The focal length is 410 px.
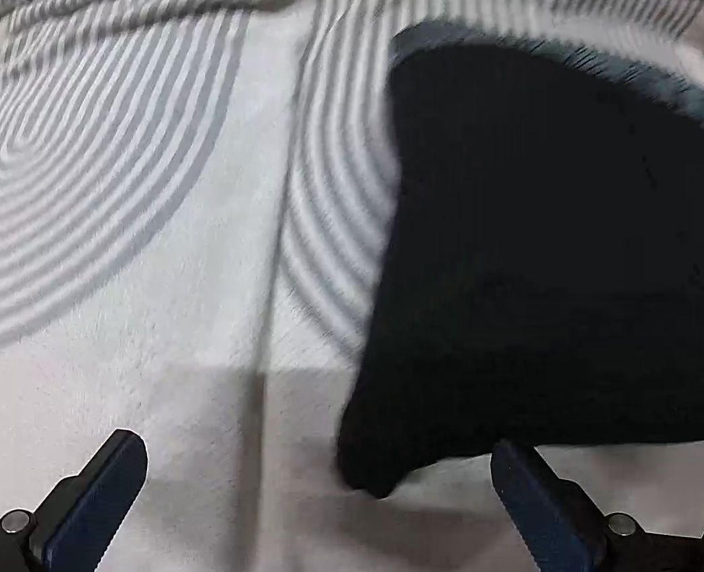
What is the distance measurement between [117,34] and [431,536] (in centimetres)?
41.6

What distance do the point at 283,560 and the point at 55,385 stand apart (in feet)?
0.52

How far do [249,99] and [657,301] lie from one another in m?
0.26

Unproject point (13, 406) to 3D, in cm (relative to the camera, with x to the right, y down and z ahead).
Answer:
(-19.6, 6.7, 17.4)

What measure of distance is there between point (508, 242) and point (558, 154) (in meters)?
0.05

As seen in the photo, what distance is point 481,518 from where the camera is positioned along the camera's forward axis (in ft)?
0.59

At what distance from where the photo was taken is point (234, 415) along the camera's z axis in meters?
0.20

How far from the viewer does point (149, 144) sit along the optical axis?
0.23m

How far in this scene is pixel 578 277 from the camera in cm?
13.1

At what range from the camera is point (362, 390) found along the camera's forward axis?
0.14 meters

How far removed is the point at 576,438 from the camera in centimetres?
12.4

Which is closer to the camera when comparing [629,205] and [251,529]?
[629,205]

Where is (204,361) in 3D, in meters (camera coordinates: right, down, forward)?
(-0.075, 0.038, 0.201)

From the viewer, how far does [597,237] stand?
5.32 inches

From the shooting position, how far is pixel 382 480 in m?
0.14

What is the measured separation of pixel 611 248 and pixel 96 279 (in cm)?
24.8

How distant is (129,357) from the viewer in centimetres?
19.3

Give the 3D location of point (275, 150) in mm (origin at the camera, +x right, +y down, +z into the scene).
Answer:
(-46, -85, 248)

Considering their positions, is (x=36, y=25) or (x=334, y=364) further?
(x=36, y=25)

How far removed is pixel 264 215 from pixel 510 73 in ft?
0.50

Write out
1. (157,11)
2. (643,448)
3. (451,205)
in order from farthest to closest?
(157,11), (643,448), (451,205)

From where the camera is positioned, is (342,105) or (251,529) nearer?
(251,529)

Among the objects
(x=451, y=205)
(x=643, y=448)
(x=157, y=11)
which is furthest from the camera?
(x=157, y=11)
